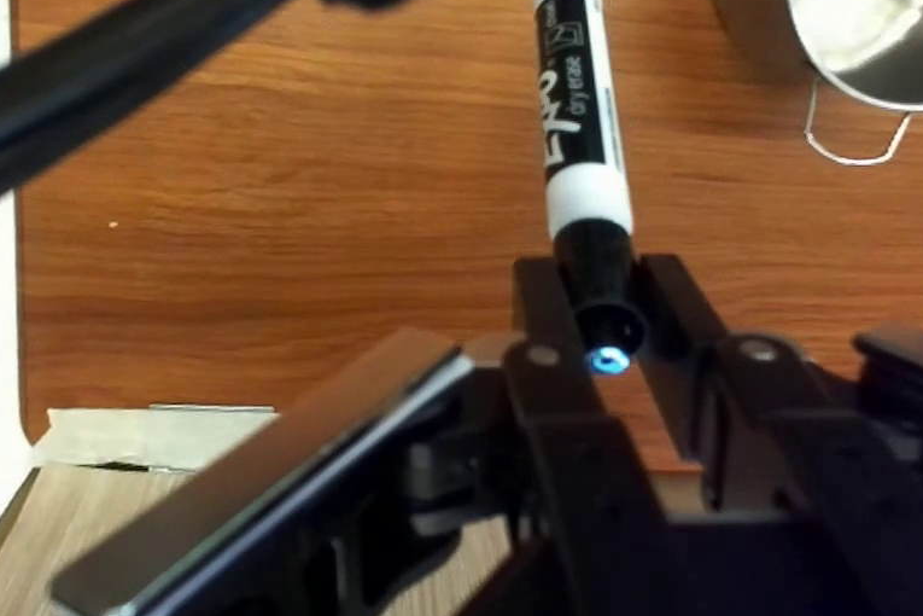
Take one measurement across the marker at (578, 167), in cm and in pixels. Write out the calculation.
True size ~ 1.6 cm
Opposite edges: (545, 172), (624, 162)
Size in the image = sqrt((624 - 545)**2 + (172 - 162)**2) = 80 px
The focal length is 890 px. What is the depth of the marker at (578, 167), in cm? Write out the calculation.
Depth = focal length * true size / size in the image = 890 * 1.6 / 80 = 17.8 cm
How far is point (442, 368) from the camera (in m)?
0.120
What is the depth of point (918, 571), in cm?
8.0
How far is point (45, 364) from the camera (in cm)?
33.8
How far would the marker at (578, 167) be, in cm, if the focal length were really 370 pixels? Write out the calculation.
Depth = focal length * true size / size in the image = 370 * 1.6 / 80 = 7.4 cm
